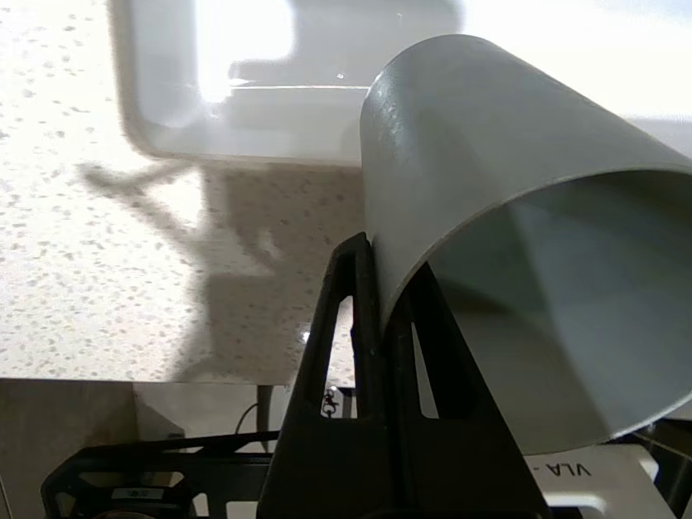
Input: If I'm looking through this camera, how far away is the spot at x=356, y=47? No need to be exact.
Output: Close to 26 cm.
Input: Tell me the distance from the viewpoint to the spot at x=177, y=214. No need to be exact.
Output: 26 cm from the camera.
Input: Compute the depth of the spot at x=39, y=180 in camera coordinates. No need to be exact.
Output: Estimated at 25 cm.
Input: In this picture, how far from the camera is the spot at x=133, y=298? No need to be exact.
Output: Looks like 27 cm.
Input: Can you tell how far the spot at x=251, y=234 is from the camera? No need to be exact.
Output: Depth: 27 cm.
